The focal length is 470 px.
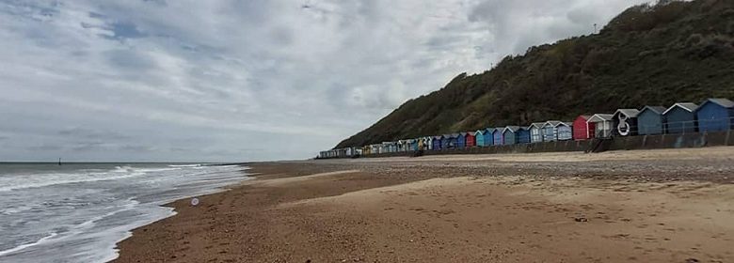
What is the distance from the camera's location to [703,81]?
54.6 metres

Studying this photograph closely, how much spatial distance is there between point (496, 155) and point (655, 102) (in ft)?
70.4

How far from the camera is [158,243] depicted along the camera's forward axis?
8758 mm

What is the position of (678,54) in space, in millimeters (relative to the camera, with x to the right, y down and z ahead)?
(42669, -10651, 64312)

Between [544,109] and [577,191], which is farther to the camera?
[544,109]

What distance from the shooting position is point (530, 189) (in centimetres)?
1211

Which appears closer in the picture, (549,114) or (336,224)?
(336,224)

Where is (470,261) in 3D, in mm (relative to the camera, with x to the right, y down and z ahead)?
(1259, 1592, 5727)

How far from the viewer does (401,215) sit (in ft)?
31.7

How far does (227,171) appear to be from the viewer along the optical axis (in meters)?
61.3

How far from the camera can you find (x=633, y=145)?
35438 millimetres

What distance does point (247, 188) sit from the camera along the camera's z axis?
2334 centimetres

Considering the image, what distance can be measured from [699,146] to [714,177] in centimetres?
2190

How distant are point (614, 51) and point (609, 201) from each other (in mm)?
77582

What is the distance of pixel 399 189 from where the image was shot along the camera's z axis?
602 inches

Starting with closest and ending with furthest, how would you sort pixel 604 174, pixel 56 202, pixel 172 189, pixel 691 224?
pixel 691 224
pixel 604 174
pixel 56 202
pixel 172 189

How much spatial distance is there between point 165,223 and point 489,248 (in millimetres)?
8566

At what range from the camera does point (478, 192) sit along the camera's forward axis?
12641 mm

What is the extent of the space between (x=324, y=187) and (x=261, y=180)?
11869 mm

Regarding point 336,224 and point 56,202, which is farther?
point 56,202

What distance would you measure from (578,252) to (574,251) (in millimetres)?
76

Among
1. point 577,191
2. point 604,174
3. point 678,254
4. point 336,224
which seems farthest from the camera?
point 604,174

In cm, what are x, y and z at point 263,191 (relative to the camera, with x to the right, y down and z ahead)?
(-458, 263, 2064)
